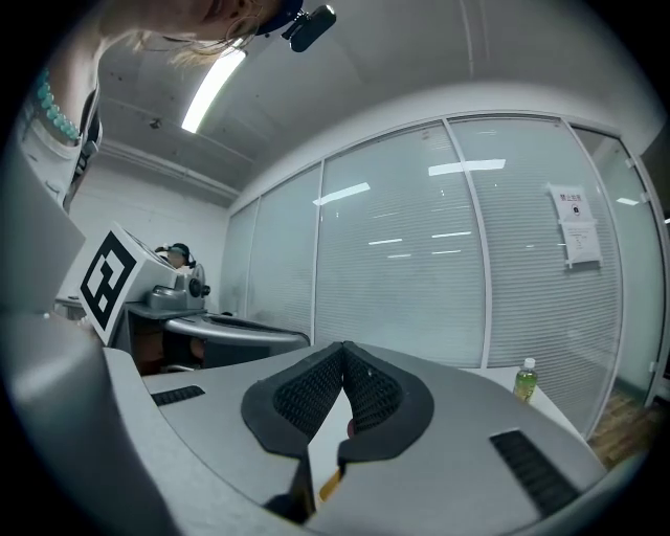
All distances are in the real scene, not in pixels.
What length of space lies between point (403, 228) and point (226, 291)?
2376mm

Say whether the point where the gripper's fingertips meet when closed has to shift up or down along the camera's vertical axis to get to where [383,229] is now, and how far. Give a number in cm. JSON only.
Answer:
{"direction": "up", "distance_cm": 27.5}

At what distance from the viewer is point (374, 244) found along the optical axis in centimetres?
96.3

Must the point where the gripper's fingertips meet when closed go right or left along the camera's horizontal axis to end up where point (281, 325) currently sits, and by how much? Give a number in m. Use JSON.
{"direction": "left", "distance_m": 0.490}

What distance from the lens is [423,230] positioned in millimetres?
819

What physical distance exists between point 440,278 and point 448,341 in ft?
1.084

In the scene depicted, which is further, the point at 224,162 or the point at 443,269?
the point at 224,162

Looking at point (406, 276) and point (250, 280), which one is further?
point (250, 280)

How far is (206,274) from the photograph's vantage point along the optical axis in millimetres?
2108

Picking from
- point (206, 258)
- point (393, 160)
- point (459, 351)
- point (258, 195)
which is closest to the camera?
point (459, 351)

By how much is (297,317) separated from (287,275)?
1.200 ft

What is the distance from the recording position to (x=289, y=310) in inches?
48.85

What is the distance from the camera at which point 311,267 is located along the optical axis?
3.871 ft

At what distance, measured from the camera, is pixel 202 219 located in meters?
2.150

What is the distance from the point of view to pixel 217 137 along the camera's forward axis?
1.846 metres

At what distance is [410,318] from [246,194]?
269.5 cm

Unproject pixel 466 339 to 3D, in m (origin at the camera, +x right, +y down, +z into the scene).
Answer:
(0.638, 0.370, 0.621)

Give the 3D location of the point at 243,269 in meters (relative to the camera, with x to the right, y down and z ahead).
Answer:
(-1.176, 0.047, 1.780)

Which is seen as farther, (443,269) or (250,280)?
(250,280)

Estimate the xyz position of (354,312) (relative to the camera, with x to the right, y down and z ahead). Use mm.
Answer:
(98, 293, 964)

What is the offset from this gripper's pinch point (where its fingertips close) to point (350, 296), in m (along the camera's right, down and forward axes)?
(0.080, 0.145, 0.887)

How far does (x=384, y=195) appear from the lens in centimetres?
96.8

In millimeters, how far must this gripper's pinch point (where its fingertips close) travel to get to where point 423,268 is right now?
832

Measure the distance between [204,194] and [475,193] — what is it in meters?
3.630

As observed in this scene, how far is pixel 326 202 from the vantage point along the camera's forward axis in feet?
4.004

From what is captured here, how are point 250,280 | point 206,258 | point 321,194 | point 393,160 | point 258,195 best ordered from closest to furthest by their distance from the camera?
point 393,160
point 321,194
point 250,280
point 258,195
point 206,258

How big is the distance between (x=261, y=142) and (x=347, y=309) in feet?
9.802
